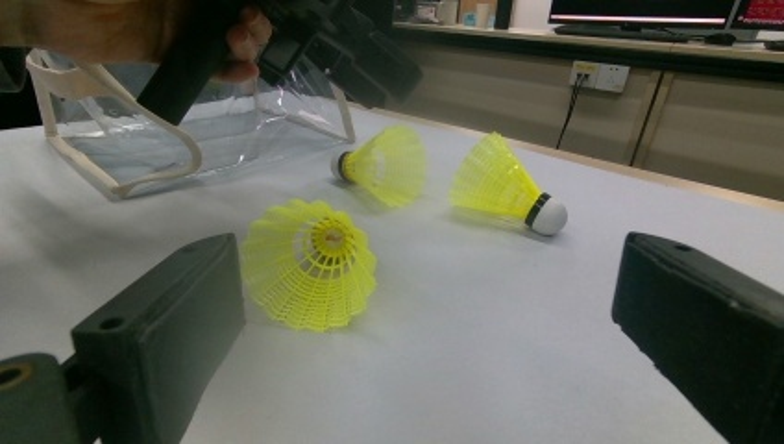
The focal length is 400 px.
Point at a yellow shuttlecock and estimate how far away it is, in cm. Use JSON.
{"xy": [306, 254], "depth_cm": 22.7}
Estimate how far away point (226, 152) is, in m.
0.409
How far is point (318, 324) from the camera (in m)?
0.196
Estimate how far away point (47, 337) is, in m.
0.185
